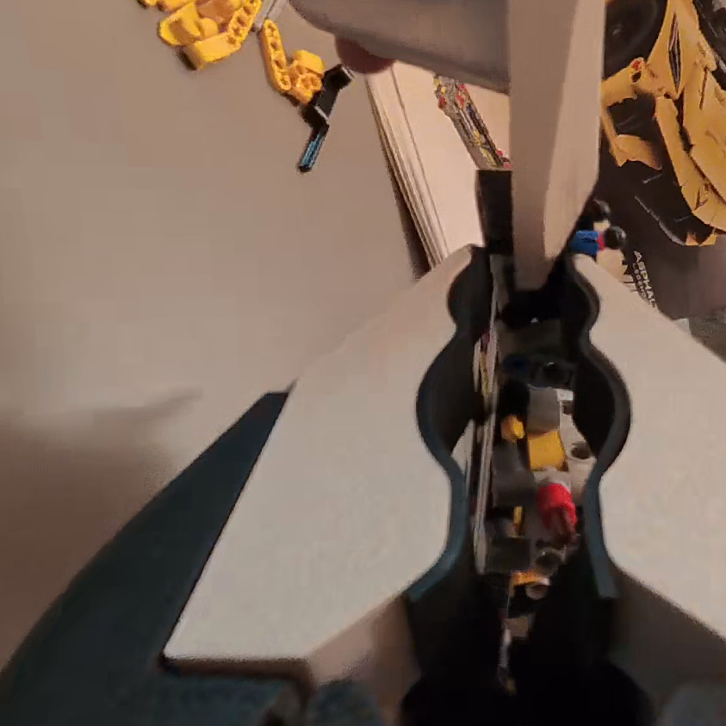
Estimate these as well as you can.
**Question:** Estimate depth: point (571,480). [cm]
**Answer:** 14.1 cm

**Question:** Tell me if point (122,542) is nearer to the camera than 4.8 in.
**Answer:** Yes

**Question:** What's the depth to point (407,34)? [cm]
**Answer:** 12.1 cm

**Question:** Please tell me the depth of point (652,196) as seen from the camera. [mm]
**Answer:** 474 mm

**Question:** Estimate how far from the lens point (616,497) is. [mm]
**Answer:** 75 mm

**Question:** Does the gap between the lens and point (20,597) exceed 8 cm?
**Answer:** Yes

